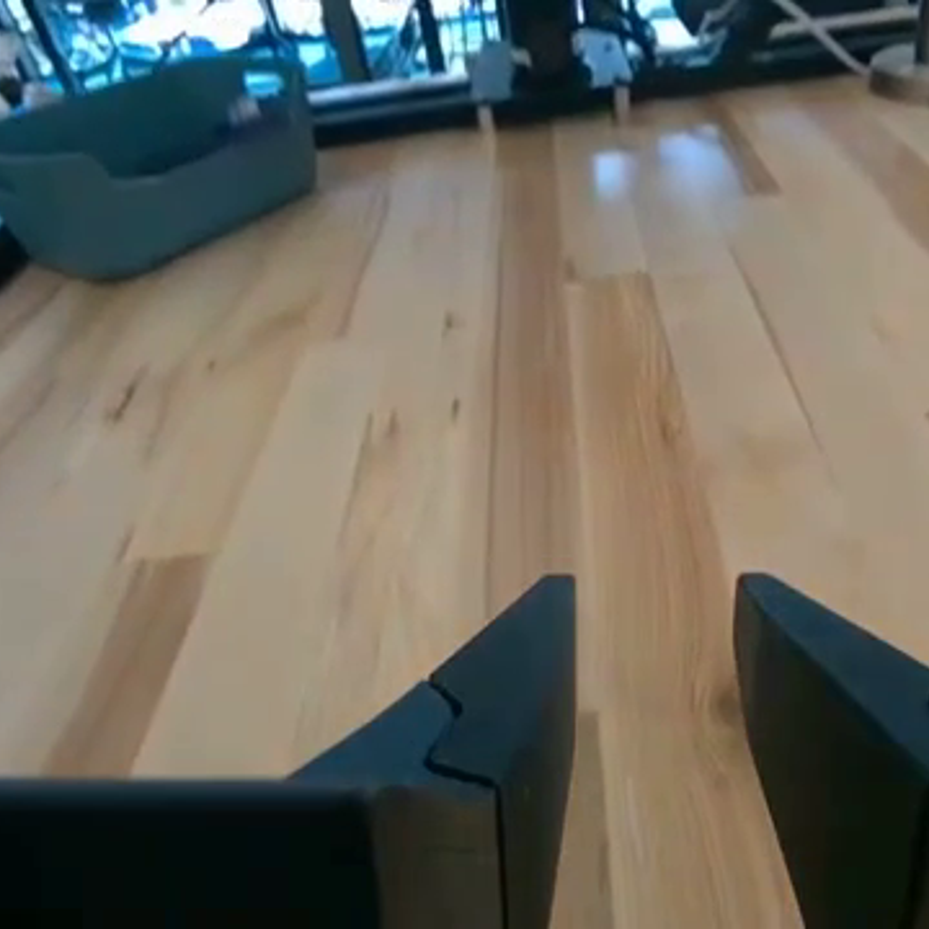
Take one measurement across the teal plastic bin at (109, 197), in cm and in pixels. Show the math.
Actual size: about 19.7 cm
Edges: (1, 217), (309, 121)
Size in pixels = sqrt((309 - 1)^2 + (217 - 121)^2) = 323 px
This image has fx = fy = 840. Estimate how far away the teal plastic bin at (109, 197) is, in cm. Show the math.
Depth = focal length * actual size / size in pixels = 840 * 19.7 / 323 = 51.2 cm
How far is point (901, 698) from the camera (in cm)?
7.1
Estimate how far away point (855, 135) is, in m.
0.557
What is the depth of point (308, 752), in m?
0.233
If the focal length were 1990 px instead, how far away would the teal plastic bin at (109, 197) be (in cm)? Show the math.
Depth = focal length * actual size / size in pixels = 1990 * 19.7 / 323 = 121.4 cm
